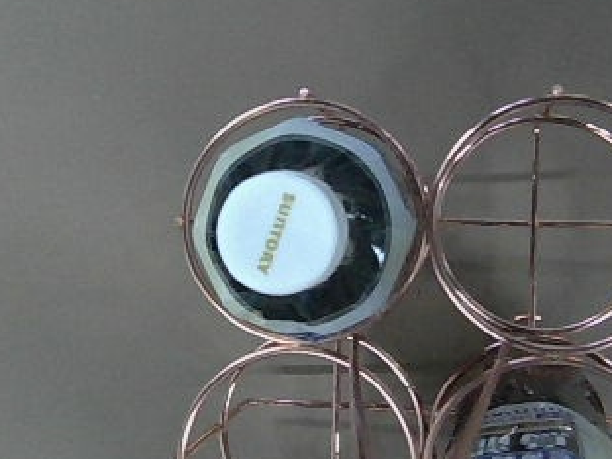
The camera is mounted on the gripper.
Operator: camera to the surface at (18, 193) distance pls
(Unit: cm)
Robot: 46.1
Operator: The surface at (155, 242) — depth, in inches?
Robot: 17.9
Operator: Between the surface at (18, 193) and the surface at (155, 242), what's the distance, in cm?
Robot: 7.5
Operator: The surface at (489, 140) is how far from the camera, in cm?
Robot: 44.4
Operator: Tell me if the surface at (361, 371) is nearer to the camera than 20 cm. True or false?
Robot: False.
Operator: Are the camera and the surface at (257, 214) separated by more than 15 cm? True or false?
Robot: True.
